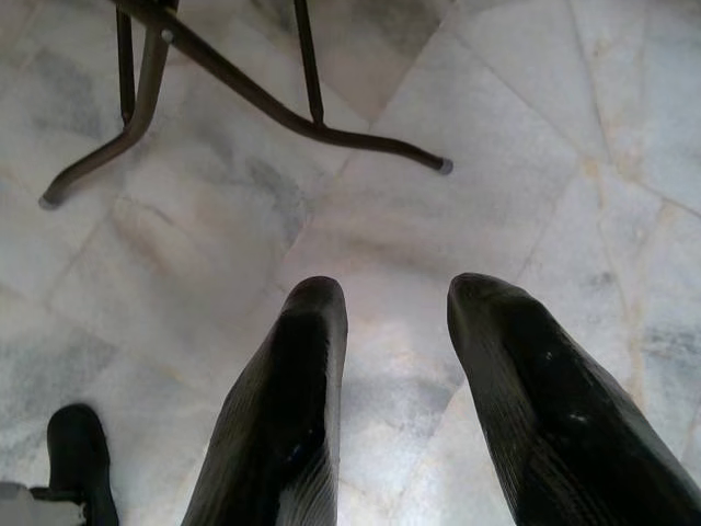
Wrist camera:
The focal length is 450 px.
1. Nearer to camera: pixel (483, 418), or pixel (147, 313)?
Pixel (483, 418).
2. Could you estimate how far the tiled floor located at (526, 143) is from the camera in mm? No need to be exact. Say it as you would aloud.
Seven hundred fifty-eight millimetres.
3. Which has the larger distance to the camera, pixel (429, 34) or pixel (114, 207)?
Pixel (429, 34).
